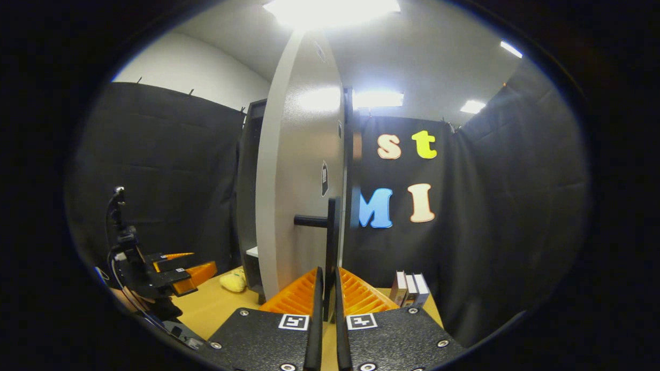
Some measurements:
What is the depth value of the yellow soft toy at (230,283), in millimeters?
Approx. 586 mm
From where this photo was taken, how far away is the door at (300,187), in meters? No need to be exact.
Approx. 0.14 m
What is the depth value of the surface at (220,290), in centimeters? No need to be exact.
Approx. 61 cm
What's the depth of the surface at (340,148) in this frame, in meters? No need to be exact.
Approx. 0.39 m
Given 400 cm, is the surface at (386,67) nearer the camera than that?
Yep
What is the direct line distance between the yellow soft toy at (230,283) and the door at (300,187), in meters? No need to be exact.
Approx. 0.81 m
